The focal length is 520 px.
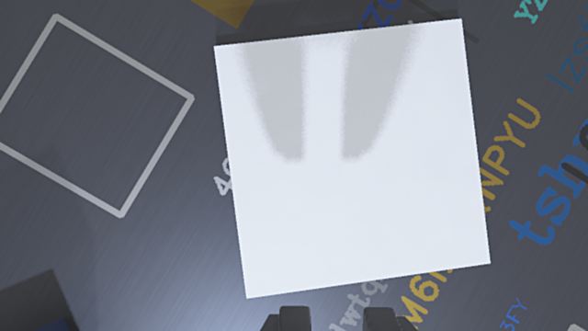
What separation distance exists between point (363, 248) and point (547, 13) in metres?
0.12

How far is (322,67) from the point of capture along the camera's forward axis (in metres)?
0.20

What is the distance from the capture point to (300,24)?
0.21 m

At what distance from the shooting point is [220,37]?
0.21 m

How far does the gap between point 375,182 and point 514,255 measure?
6.9cm

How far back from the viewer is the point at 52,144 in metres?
0.20

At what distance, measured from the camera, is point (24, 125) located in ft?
0.66

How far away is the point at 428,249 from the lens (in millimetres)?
204

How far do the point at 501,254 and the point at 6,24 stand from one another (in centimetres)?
21.8

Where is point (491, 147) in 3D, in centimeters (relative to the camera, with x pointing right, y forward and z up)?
(8.2, 21.4, 0.7)

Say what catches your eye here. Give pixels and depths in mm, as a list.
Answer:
- tile (352,156): 202 mm

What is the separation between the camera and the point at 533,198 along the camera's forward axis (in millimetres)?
216

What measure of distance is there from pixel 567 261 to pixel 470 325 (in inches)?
1.92

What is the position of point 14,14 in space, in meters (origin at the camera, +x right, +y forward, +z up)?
(-0.108, 0.200, 0.059)

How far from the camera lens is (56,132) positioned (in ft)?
0.66
